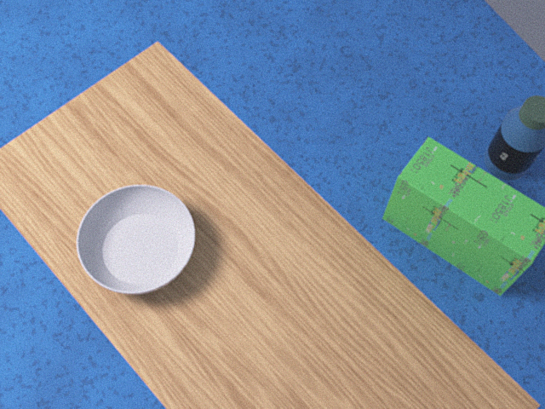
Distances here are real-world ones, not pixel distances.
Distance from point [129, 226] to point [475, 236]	33.0 centimeters
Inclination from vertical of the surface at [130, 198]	31 degrees
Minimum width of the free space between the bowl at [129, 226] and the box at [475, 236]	18.7 centimeters
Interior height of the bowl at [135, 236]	2.8 centimeters
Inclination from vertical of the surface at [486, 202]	90 degrees
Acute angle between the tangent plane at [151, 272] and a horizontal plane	0 degrees
